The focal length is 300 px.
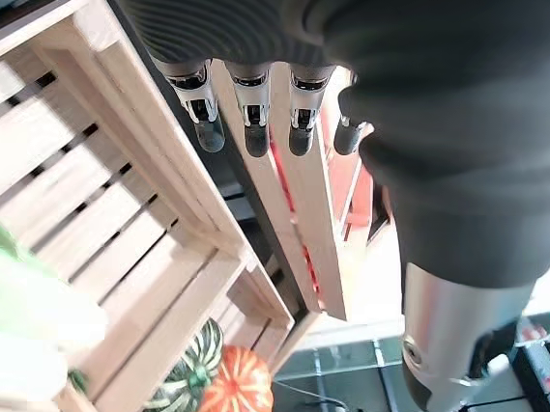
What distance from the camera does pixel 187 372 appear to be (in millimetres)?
528

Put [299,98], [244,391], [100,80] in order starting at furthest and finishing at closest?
1. [244,391]
2. [100,80]
3. [299,98]

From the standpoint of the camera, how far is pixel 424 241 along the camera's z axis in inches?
2.46

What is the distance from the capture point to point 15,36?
22.9cm

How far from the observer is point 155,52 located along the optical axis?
3.63 inches

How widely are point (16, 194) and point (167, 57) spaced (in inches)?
15.85

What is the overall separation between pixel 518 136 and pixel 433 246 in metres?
0.025

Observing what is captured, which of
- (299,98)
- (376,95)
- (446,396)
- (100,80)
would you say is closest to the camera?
(376,95)

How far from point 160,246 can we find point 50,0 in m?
0.399

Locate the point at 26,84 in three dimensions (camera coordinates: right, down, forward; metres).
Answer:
(-0.284, -0.139, 0.358)

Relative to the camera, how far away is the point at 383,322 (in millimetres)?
1028

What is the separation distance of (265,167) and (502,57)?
16.62 inches

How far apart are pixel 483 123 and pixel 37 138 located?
0.468 m

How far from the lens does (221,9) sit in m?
0.067

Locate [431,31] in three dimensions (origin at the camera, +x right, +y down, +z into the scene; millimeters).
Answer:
(23, -25, 44)

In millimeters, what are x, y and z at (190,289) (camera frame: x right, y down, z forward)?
(-148, 149, 529)

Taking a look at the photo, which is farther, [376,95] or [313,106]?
[313,106]

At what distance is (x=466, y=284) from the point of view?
6.1 cm

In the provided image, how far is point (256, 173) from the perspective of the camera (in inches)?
18.89

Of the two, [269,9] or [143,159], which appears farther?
[143,159]

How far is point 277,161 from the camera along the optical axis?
1.442ft

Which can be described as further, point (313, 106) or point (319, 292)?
point (319, 292)
